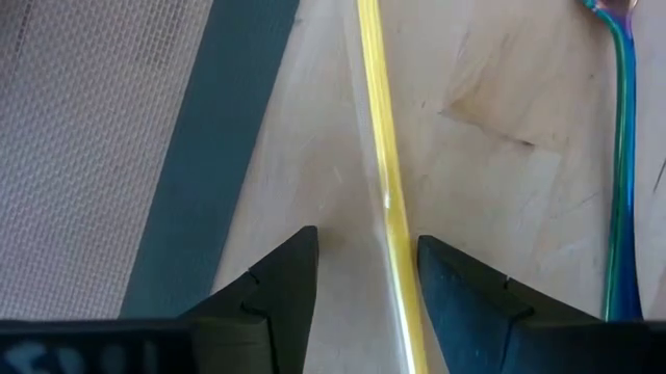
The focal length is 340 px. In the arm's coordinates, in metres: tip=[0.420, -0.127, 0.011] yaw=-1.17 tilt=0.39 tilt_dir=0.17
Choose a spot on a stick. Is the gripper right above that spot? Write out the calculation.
Stick: pixel (384, 165)
Where the gripper would land: (367, 248)
Offset right in the image ~ 0.005 m
Offset up in the image ~ 0.027 m
Image right, in the arm's axes = (cos(yaw), sin(yaw)) = (cos(-1.17), sin(-1.17)) = (0.390, -0.921)
Image up, in the arm's axes = (-sin(yaw), cos(yaw)) = (0.921, 0.390)
Move = offset right * image right + offset up * image up = 0.005 * (0.390, -0.921) + 0.027 * (0.921, 0.390) = (0.027, 0.006) m
Target = tip + move = (0.420, -0.127) + (0.027, 0.006) = (0.447, -0.121) m
Length of the move = sqrt(0.027**2 + 0.006**2) = 0.028 m
Lined up (within 0.02 m)? 0.028 >= 0.02, so no
